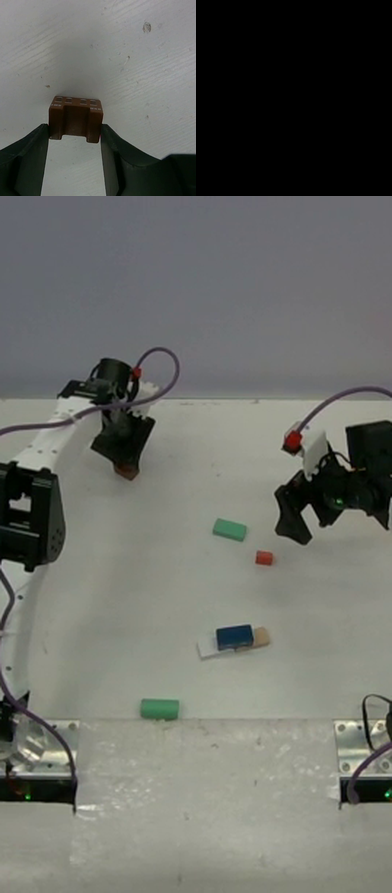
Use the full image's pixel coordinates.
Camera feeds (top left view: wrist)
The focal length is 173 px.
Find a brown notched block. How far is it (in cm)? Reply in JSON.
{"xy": [76, 117], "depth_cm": 15.1}
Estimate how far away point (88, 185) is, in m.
0.221
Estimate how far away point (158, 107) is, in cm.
17.5
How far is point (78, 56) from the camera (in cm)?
15.4
